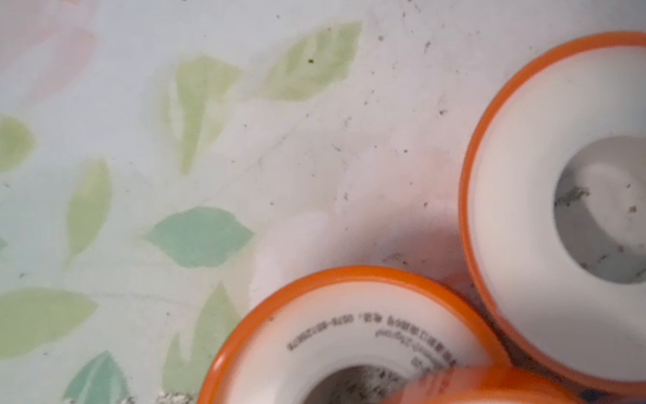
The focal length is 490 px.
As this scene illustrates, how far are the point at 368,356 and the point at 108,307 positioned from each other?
8.0 centimetres

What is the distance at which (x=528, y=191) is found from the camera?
0.335 ft

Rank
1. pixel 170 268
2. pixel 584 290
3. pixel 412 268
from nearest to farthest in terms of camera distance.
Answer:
pixel 584 290
pixel 412 268
pixel 170 268

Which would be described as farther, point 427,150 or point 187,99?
point 187,99

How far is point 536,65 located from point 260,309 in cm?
7.9

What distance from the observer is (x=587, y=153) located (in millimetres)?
115

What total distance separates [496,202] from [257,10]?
90 millimetres

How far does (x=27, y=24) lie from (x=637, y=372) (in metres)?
0.187

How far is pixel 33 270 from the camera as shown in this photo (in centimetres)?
15.9

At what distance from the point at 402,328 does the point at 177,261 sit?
0.071 metres

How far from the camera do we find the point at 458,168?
0.127 metres

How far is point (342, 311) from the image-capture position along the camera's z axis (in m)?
0.104

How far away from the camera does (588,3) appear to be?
124 millimetres

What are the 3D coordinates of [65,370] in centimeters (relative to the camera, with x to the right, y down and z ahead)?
(-6.4, 4.2, 15.1)

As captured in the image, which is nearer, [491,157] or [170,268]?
[491,157]

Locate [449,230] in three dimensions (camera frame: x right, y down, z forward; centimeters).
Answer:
(3.4, 0.7, 12.5)

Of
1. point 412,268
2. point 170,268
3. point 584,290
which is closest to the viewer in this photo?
point 584,290

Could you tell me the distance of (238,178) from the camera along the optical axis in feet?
0.480

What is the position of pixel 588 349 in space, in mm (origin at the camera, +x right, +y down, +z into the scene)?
(54, 29, 90)

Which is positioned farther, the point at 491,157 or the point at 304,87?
the point at 304,87

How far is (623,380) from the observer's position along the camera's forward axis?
0.086m

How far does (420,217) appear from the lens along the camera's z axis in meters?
0.128
